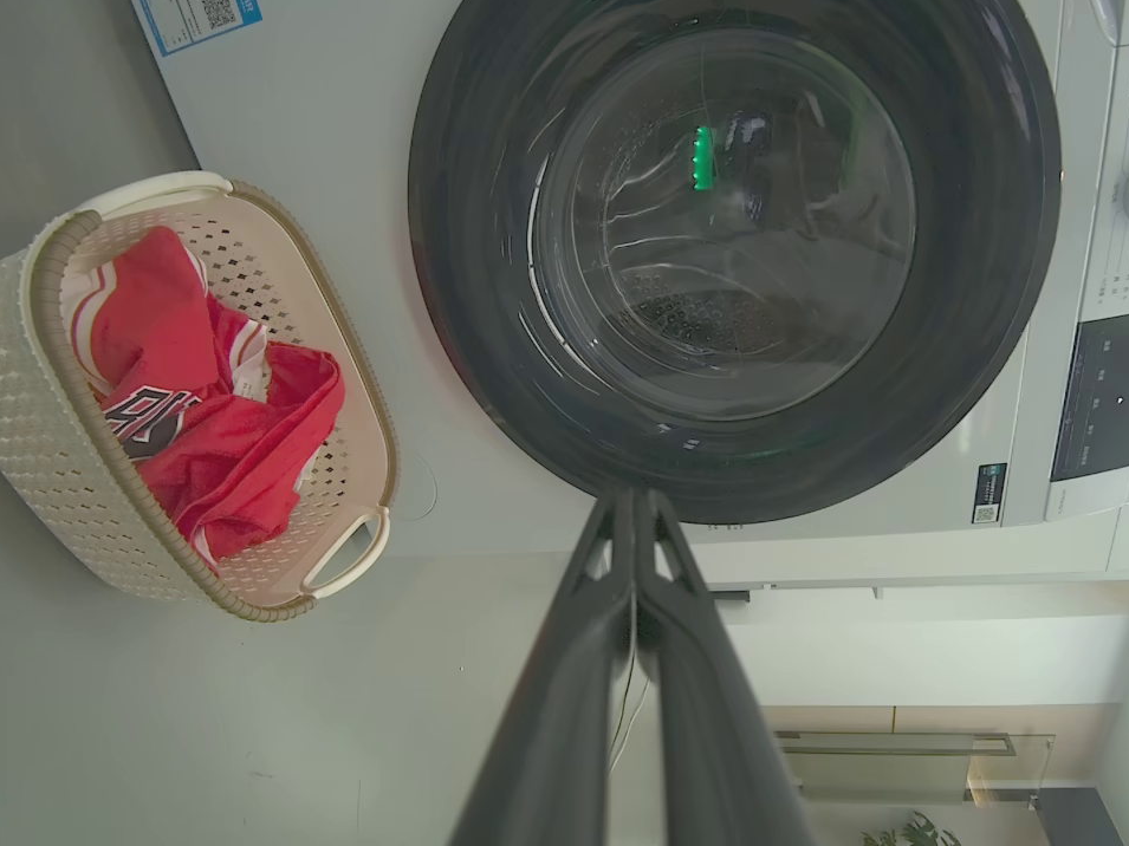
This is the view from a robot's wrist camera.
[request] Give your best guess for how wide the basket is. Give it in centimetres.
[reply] 24 cm.
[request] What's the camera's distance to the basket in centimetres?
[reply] 28 cm.
